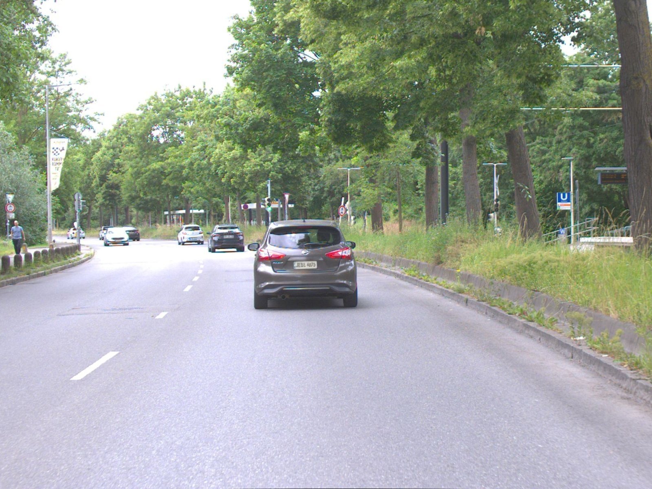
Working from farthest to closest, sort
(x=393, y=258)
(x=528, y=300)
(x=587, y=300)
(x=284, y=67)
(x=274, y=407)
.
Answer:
(x=284, y=67), (x=393, y=258), (x=528, y=300), (x=587, y=300), (x=274, y=407)

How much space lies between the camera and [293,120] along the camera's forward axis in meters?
62.3

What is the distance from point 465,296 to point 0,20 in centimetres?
1358

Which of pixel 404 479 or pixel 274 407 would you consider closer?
pixel 404 479

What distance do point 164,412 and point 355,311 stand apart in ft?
40.6

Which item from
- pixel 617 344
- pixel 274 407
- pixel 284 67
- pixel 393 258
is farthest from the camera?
pixel 284 67

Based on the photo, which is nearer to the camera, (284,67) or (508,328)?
(508,328)

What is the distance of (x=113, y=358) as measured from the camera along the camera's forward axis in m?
15.7

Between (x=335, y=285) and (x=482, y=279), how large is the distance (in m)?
4.63

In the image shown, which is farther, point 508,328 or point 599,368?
point 508,328

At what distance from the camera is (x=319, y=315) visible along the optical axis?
2256 centimetres

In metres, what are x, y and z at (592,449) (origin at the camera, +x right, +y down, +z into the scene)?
(1.79, 1.37, 9.39)

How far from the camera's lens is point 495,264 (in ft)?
87.2

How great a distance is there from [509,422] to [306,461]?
2313mm

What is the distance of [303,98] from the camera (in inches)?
2292

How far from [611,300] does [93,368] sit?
6.03 m

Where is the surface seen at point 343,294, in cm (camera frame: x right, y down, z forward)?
(28, 81, 2270)

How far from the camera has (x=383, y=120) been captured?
4534cm

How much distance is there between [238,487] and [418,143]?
4525 centimetres

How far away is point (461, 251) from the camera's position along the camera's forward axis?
29975mm

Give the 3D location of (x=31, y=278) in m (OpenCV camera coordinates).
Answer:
(-8.28, 0.94, 39.31)

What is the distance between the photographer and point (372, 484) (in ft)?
26.9

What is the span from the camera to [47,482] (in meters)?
8.29
